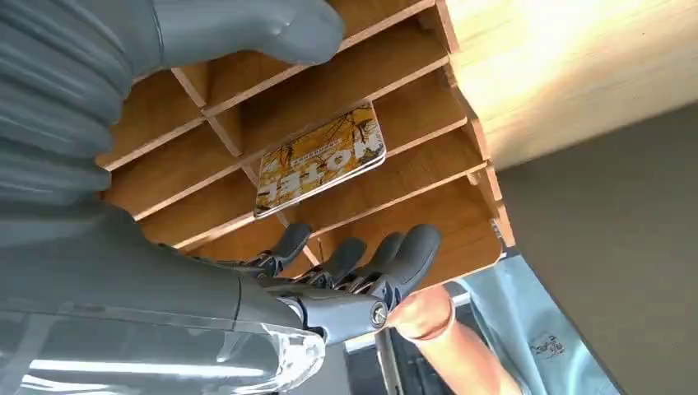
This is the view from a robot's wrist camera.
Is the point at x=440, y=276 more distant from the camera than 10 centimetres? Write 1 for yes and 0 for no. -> 1
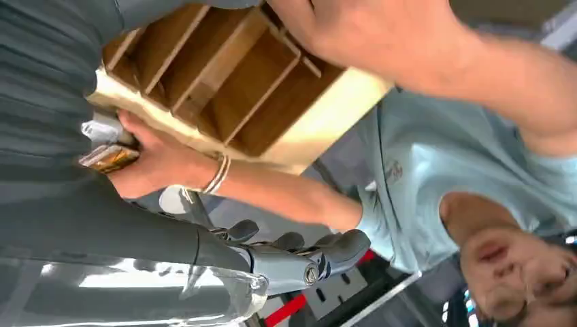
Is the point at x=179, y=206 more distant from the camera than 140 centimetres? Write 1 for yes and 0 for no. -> 1
